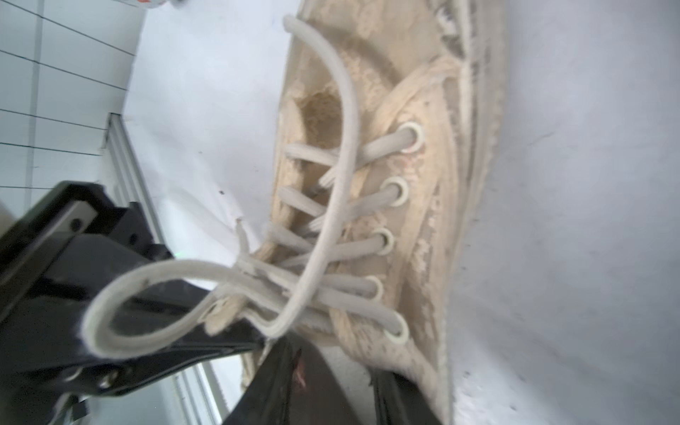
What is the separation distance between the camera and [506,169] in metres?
0.097

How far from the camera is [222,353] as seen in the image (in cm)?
10.9

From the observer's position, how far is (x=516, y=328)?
0.097m

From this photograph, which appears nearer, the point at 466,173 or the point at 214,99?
the point at 466,173

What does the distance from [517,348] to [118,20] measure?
580mm

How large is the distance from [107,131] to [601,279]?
1.984ft

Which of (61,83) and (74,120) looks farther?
(74,120)

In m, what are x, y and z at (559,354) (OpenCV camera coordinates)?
(0.087, 0.050, 0.089)

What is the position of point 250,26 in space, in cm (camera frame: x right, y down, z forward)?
(-6.5, -14.1, 19.4)

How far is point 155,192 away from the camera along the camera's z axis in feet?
1.004

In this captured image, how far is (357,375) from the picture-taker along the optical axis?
13.5 cm

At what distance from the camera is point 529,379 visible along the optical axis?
94mm

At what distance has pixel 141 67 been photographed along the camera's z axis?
34.0 centimetres

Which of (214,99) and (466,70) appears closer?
(466,70)

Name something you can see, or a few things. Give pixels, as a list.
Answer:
- shoe (367, 91)

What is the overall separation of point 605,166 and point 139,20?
561 millimetres

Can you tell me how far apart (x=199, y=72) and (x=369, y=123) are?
241 mm

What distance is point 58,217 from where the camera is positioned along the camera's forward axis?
103 millimetres
